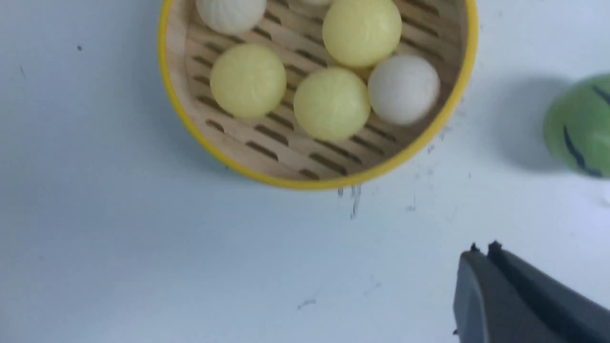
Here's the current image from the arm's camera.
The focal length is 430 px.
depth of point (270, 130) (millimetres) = 341
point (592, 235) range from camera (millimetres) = 329
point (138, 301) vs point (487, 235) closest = point (487, 235)
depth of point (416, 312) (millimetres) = 356
